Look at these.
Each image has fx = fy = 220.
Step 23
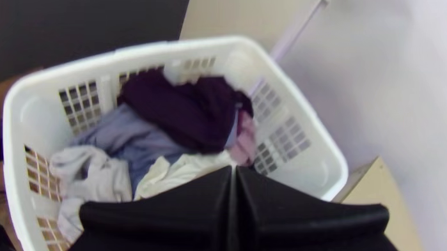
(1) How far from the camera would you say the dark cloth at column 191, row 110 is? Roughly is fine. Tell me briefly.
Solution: Maybe 43 cm.
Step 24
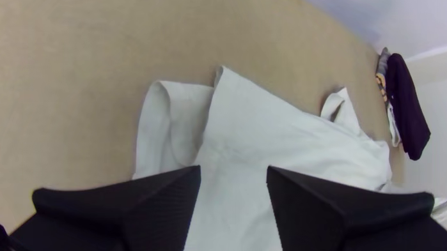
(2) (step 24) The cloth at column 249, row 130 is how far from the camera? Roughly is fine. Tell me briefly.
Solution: About 22 cm from the camera.
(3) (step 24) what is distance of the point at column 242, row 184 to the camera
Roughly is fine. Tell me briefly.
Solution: 21 cm or so.
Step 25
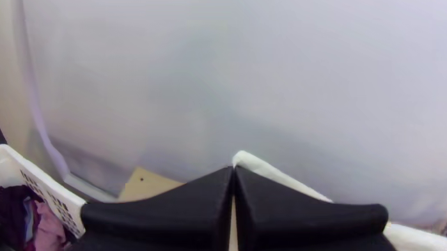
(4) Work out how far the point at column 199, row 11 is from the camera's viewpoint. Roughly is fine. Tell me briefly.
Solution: Maybe 30 cm.
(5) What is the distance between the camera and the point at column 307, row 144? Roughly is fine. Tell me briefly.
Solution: Roughly 43 cm.
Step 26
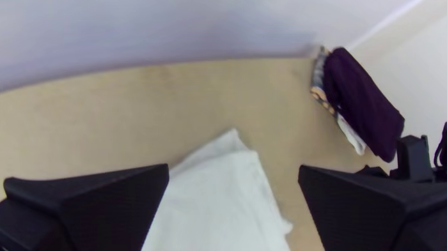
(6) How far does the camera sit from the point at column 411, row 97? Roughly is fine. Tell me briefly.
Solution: Maybe 99 cm.
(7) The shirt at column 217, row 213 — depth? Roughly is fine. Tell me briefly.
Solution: Maybe 28 cm.
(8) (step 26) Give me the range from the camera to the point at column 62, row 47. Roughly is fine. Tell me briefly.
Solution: 28 cm or so.
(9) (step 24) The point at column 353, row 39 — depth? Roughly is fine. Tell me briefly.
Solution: 42 cm or so.
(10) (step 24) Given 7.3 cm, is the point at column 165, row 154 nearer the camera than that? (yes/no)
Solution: No.
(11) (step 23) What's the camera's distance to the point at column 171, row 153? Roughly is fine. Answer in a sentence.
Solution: I'd estimate 42 cm.
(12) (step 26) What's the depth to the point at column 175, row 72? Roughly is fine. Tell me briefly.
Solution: 33 cm, roughly.
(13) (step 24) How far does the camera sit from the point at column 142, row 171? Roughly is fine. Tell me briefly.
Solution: Maybe 17 cm.
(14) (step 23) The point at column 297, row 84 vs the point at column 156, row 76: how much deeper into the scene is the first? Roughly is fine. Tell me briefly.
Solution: About 26 cm.
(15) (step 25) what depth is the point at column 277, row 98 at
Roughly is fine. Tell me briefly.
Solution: Depth: 38 cm.
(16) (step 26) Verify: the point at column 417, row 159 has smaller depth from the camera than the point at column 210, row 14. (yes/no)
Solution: Yes.
